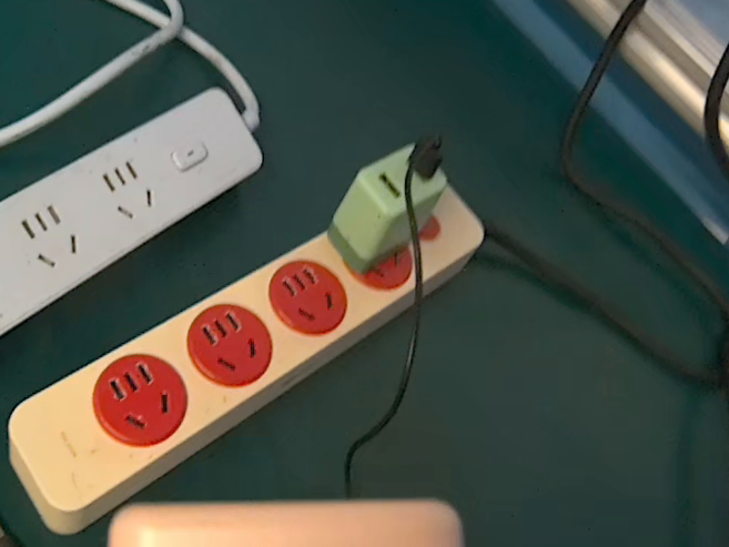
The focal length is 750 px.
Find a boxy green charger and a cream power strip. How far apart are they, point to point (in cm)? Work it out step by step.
Boxy green charger: pixel (366, 230), depth ≈ 34.3 cm
Cream power strip: pixel (114, 424), depth ≈ 29.6 cm
Offset across the image ≈ 13.1 cm
Depth offset = 34.3 - 29.6 = 4.7 cm
Distance = sqrt(offset across the image^2 + depth offset^2) = sqrt(13.1^2 + 4.7^2) = 13.9 cm
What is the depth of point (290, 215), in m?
0.41
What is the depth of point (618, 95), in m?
0.49
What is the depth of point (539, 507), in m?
0.37
